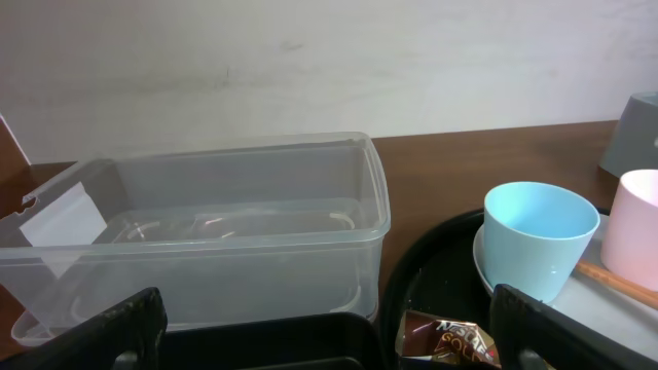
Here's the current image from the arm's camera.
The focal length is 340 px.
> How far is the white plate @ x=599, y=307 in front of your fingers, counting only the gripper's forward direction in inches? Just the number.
5.2
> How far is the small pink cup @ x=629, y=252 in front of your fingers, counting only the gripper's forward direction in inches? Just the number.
6.1
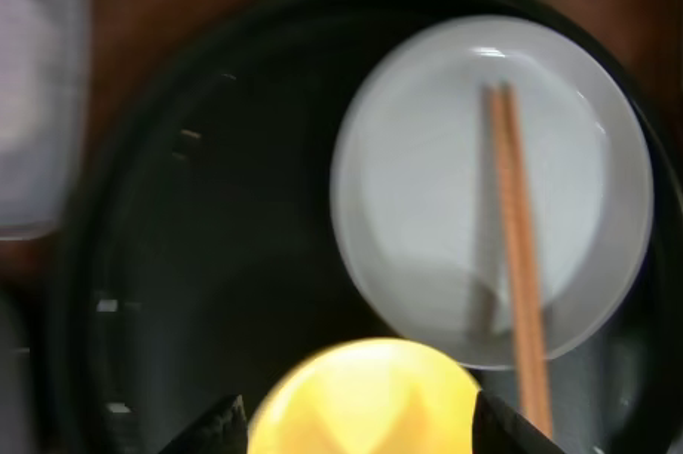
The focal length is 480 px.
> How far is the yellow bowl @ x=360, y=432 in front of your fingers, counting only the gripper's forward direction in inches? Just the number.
4.7
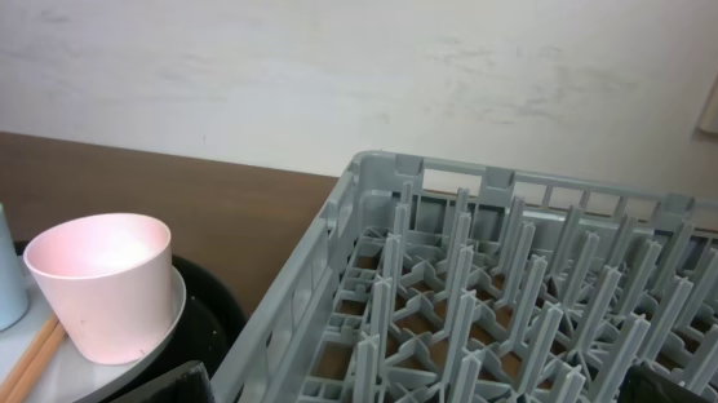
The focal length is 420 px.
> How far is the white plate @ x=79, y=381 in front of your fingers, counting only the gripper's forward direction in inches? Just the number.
5.3
